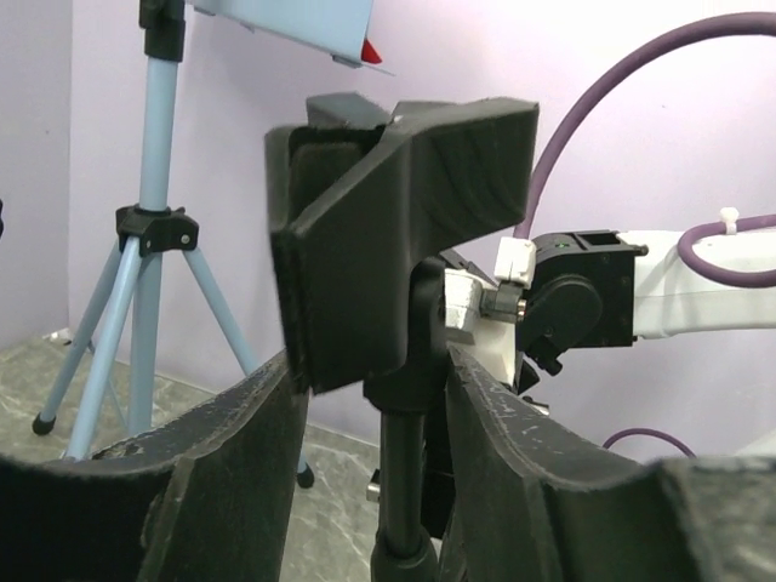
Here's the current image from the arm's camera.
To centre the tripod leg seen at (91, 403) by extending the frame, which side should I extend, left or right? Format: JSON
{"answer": "left"}
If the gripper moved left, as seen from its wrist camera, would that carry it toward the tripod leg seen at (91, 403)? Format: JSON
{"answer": "yes"}
